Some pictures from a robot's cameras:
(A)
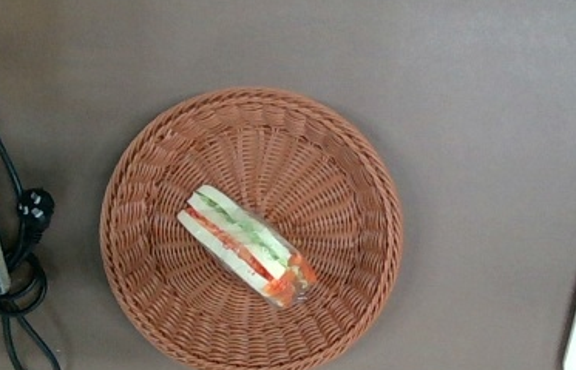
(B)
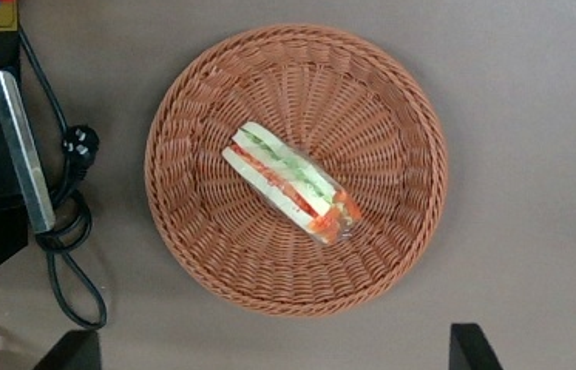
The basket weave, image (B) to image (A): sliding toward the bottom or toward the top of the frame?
toward the bottom
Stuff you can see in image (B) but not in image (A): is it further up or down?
down
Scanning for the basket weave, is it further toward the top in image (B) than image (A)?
yes
